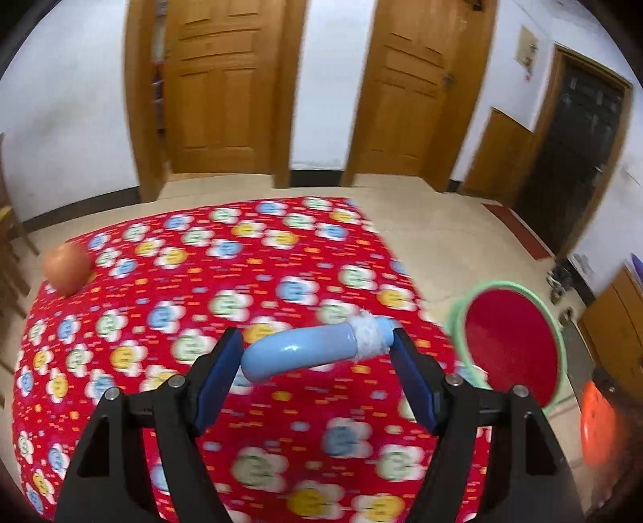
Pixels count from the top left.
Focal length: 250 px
Distance from camera to the blue tube at (309, 352): does it exceed 0.04 m? Write 1 for yes and 0 for no. Answer: 1
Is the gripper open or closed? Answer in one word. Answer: Open
0.2 m — is point (319, 229) closer than that to the camera? Write 1 for yes and 0 for no. Answer: 0
Which is nearer to us in this shot, point (235, 359) or point (277, 193)? Answer: Point (235, 359).
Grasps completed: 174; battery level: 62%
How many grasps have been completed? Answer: 174 grasps
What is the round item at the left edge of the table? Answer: A brownish-orange ball-like object
Could you work out the distance between the blue tube at (309, 352) and point (319, 229)? In metres, please. No need to be exact. Answer: 0.3 m.
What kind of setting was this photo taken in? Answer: It is an indoor room with a tiled floor and several doors.
